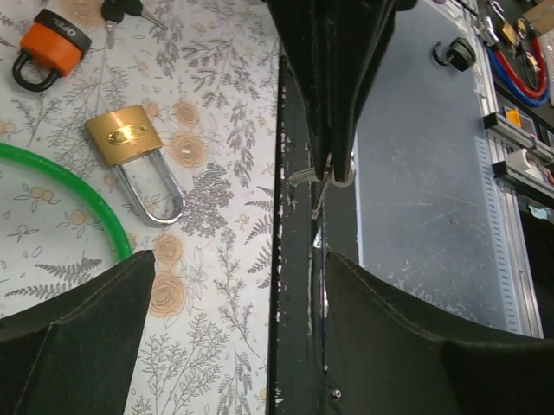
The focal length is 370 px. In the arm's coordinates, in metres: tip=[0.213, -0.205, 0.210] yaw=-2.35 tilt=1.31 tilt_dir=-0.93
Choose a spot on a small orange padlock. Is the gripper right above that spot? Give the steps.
Small orange padlock: at (55, 45)
Spot straight below the gripper: (126, 313)
Gap right in the image: about -0.096 m
Gap up in the image: about 0.215 m
Image right, in the arm's axes = (cos(yaw), sin(yaw)) = (cos(-2.35), sin(-2.35)) = (-0.703, -0.711)
Image up, in the arm's axes = (-sin(yaw), cos(yaw)) = (0.711, -0.703)
Move = gap right * image right + gap up * image up = -0.096 * (-0.703, -0.711) + 0.215 * (0.711, -0.703) = (0.220, -0.083) m
New position = tip + move = (0.213, -0.205) + (0.220, -0.083) = (0.433, -0.288) m
Distance to move = sqrt(0.220^2 + (-0.083)^2) = 0.235 m
Lined up (within 0.02 m)? 0.235 >= 0.02, so no
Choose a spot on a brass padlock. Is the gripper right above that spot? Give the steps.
Brass padlock: at (122, 130)
Spot straight below the gripper: (126, 313)
Gap right in the image: about -0.029 m
Gap up in the image: about 0.156 m
Image right, in the arm's axes = (cos(yaw), sin(yaw)) = (cos(-2.35), sin(-2.35)) = (-0.703, -0.711)
Image up, in the arm's axes = (-sin(yaw), cos(yaw)) = (0.711, -0.703)
Move = gap right * image right + gap up * image up = -0.029 * (-0.703, -0.711) + 0.156 * (0.711, -0.703) = (0.131, -0.089) m
New position = tip + move = (0.213, -0.205) + (0.131, -0.089) = (0.344, -0.294) m
Distance to move = sqrt(0.131^2 + (-0.089)^2) = 0.158 m
Lined up (within 0.02 m)? 0.158 >= 0.02, so no
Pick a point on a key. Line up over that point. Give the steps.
Key: at (152, 19)
Spot straight below the gripper: (126, 313)
Gap right in the image: about -0.015 m (as if seen from straight overhead; perspective puts the point's pixel right of the landing spot)
Gap up in the image: about 0.310 m
Image right, in the arm's axes = (cos(yaw), sin(yaw)) = (cos(-2.35), sin(-2.35)) = (-0.703, -0.711)
Image up, in the arm's axes = (-sin(yaw), cos(yaw)) = (0.711, -0.703)
Move = gap right * image right + gap up * image up = -0.015 * (-0.703, -0.711) + 0.310 * (0.711, -0.703) = (0.231, -0.207) m
New position = tip + move = (0.213, -0.205) + (0.231, -0.207) = (0.444, -0.412) m
Distance to move = sqrt(0.231^2 + (-0.207)^2) = 0.310 m
Already lined up (within 0.02 m)? 0.310 >= 0.02, so no
